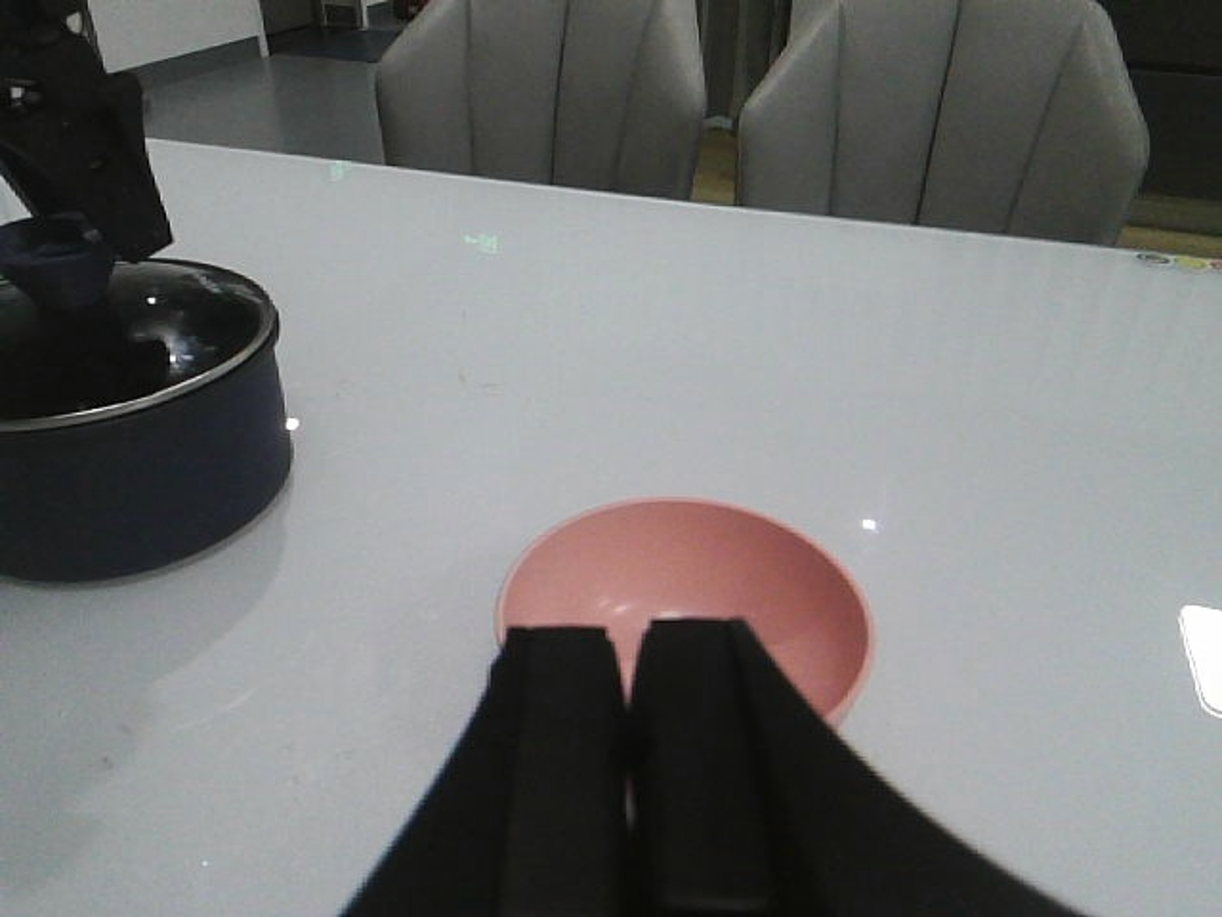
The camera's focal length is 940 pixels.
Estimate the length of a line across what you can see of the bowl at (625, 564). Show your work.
True span ≈ 13.2 cm
Edge pixels: (516, 565), (871, 630)
Span in pixels = √((871 − 516)² + (630 − 565)²) = 361 px
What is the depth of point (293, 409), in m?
0.56
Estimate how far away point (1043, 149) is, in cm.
112.4
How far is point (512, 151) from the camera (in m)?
1.38
